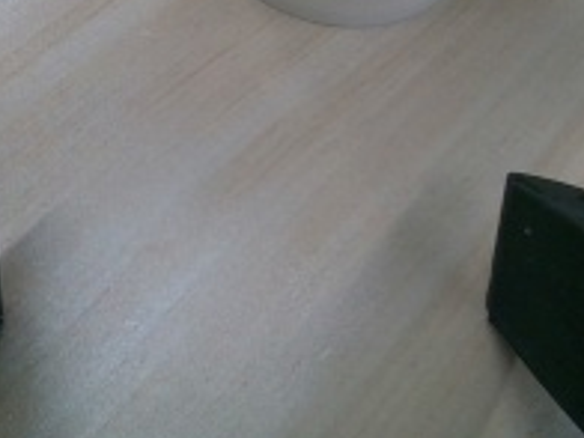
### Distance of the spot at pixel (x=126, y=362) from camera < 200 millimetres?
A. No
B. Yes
B

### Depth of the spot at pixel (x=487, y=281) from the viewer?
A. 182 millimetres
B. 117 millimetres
B

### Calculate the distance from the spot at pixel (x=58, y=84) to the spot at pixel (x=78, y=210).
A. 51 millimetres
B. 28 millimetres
B

